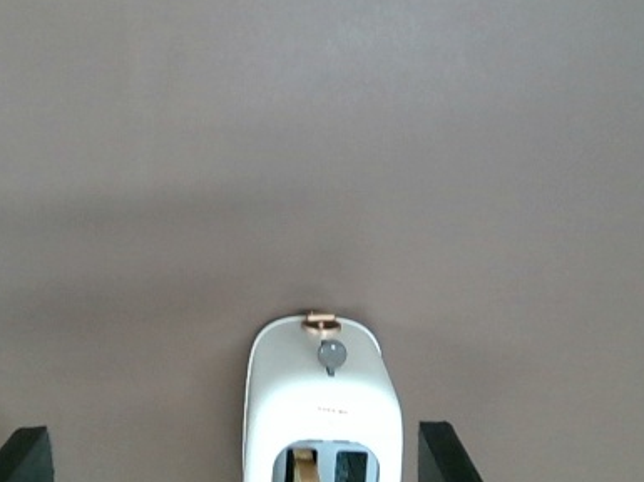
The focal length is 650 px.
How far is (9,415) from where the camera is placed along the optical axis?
690 millimetres

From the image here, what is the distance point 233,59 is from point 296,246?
19.9 cm

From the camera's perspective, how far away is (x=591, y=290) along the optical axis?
0.698 metres

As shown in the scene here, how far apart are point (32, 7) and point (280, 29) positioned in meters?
0.242

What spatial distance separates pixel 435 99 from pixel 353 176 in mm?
111

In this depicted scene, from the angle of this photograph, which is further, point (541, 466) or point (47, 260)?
point (541, 466)

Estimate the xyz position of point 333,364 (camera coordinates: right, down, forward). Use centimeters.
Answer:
(0.9, 10.2, 54.8)

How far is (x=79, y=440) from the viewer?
2.301 feet

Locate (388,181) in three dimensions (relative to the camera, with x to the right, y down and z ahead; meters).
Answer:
(0.066, -0.061, 0.659)

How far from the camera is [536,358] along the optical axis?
71.3 cm

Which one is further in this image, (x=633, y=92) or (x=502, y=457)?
(x=502, y=457)

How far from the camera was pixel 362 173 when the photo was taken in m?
0.655

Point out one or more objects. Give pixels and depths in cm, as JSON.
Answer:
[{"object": "toaster", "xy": [323, 469], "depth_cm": 56.0}]

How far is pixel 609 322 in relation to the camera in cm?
70.8

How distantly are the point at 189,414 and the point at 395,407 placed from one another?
0.258 meters

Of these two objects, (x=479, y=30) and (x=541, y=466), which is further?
(x=541, y=466)

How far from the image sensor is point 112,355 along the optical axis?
2.237ft

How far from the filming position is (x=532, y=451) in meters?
0.737
